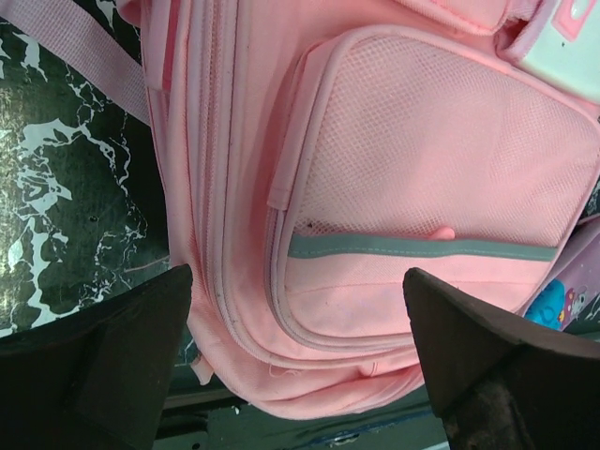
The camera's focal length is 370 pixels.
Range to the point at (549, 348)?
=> Roughly 68 millimetres.
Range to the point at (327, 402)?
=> Roughly 241 millimetres.
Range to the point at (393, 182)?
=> Roughly 169 millimetres.
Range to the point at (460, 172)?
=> Roughly 187 millimetres.
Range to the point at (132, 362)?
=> Roughly 97 millimetres.
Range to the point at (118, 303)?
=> Roughly 100 millimetres.
